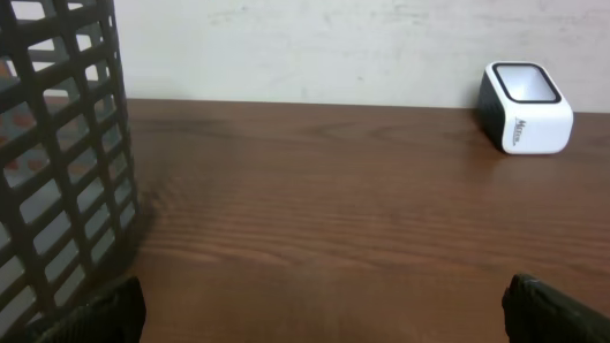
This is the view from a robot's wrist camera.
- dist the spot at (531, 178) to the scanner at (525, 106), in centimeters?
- 9.2 cm
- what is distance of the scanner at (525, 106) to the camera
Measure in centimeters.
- 44.8 cm
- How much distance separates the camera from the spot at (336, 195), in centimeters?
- 40.8 cm
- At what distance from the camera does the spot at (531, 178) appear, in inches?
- 16.9 in
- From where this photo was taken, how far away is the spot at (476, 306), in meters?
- 0.285 m
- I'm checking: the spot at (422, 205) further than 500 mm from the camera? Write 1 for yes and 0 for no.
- 0
